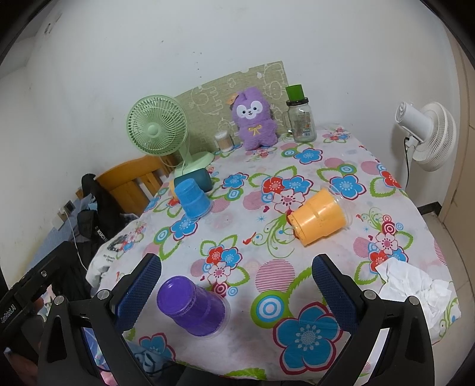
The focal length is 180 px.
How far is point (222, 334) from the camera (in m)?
0.199
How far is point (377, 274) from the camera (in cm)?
17.7
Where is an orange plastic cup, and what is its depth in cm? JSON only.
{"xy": [324, 213], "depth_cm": 22.9}
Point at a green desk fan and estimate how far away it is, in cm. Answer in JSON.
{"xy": [157, 122], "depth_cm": 49.3}
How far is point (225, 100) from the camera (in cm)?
62.1
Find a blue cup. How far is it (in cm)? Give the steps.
Pixel: (196, 204)
Opposite edges: (182, 205), (203, 191)
Apparent span = √((203 - 182)² + (205 - 191)²) = 25 px
Physical span ≈ 5.8 cm
Distance = focal length × physical span / apparent span = 180 × 5.8 / 25 = 41.8 cm
